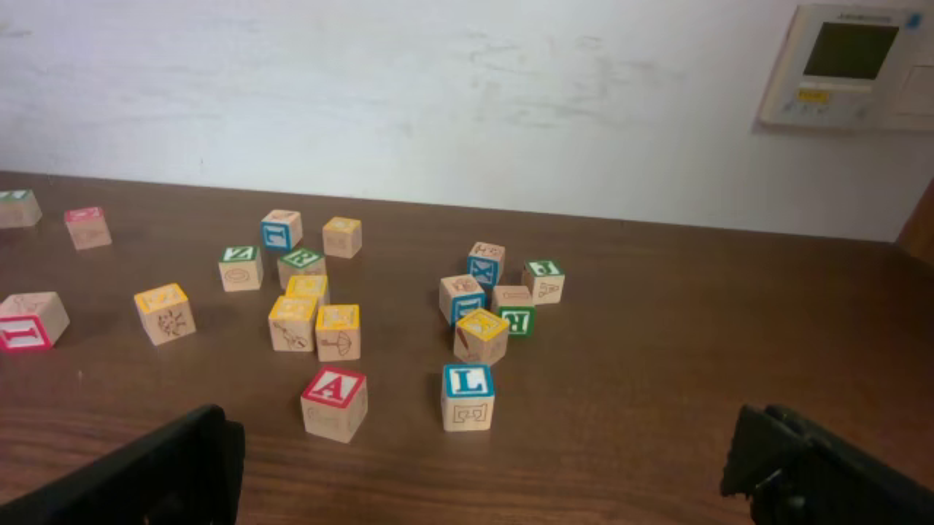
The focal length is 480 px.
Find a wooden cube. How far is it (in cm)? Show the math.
Pixel: (336, 393)
Opposite edges: (325, 436), (342, 371)
Span in the image = sqrt((342 - 325)**2 + (436 - 371)**2) = 67 px
Actual span ~ 4.0 cm
Depth = focal length * actual span / span in the image = 480 * 4.0 / 67 = 28.7 cm
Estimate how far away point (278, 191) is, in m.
0.633
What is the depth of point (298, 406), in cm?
31.4
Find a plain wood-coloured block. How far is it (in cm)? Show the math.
Pixel: (342, 232)
Opposite edges: (342, 218), (342, 257)
Span in the image = 257 - 218 = 39 px
Actual span ~ 4.1 cm
Depth = focal length * actual span / span in the image = 480 * 4.1 / 39 = 50.5 cm
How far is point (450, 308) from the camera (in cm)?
39.4
